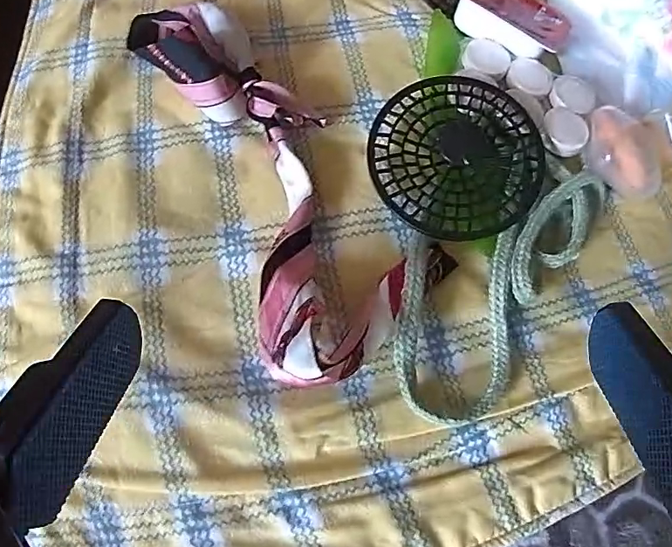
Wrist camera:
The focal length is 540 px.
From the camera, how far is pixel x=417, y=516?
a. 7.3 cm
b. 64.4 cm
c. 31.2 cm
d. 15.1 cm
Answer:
d
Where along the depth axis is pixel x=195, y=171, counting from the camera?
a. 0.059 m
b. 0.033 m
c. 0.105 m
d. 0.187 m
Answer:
d
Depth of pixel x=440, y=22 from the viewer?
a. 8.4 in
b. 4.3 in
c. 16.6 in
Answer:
a
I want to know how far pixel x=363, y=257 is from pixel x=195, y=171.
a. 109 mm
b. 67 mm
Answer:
b
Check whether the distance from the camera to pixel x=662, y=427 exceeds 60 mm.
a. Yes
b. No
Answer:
a
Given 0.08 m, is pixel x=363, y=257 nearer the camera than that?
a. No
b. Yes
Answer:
a
